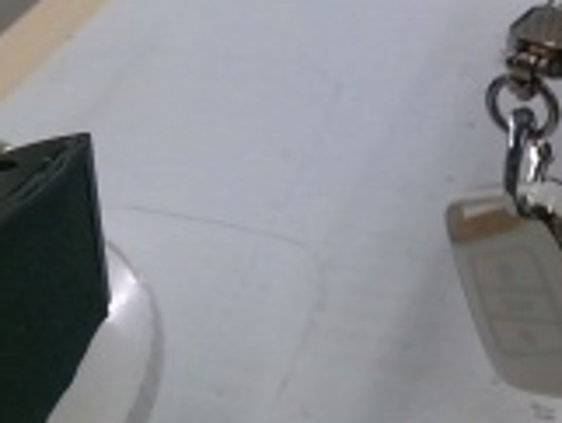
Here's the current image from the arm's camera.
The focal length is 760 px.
* **viewer distance to the key fob near (539,291):** 18.6cm.
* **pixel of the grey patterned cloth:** Not in the image.
